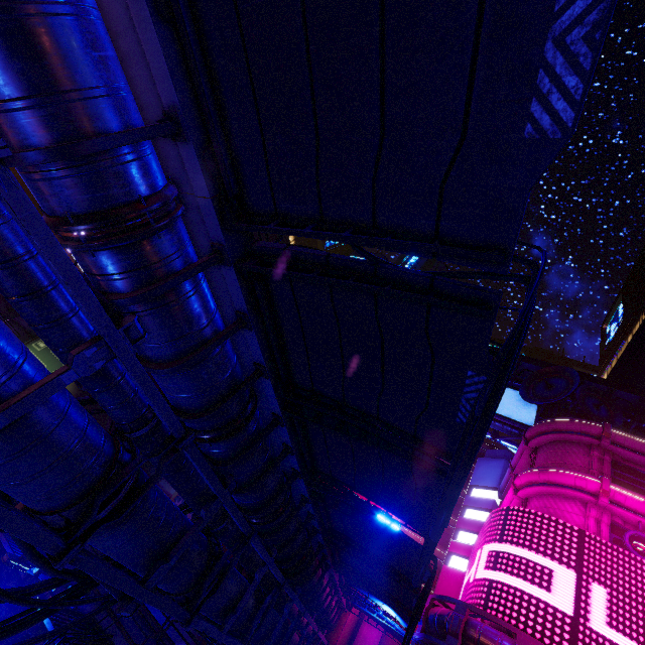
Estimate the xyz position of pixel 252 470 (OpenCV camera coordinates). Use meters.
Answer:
(-1.92, 4.05, 8.84)

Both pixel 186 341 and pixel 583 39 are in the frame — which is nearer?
pixel 583 39

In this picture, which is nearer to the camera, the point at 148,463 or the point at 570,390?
the point at 148,463

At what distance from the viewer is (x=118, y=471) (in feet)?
18.1

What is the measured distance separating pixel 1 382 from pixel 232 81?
15.5 ft

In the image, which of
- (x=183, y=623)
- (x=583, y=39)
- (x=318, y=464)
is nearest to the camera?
(x=583, y=39)

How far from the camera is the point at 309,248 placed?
549cm

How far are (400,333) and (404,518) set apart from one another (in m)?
7.02

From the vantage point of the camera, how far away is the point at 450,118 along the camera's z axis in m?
3.16

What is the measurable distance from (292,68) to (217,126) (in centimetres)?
138

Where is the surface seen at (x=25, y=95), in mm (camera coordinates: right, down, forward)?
(-3203, -2453, 3480)

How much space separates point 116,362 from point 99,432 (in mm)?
1199

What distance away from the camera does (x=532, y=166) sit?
2.99 metres

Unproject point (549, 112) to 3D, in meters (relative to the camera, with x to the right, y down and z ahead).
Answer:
(1.91, -1.77, 2.71)

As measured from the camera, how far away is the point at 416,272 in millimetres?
4465

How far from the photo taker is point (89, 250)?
4.52 meters

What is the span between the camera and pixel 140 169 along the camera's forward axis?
4430mm

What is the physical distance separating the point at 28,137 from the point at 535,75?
523cm

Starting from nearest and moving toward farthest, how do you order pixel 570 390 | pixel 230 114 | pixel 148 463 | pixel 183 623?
pixel 230 114 < pixel 183 623 < pixel 148 463 < pixel 570 390

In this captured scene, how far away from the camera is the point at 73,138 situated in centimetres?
380

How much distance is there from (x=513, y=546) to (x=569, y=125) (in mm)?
23632

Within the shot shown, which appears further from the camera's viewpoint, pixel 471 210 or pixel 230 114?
pixel 230 114

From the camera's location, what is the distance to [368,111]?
3.57 m
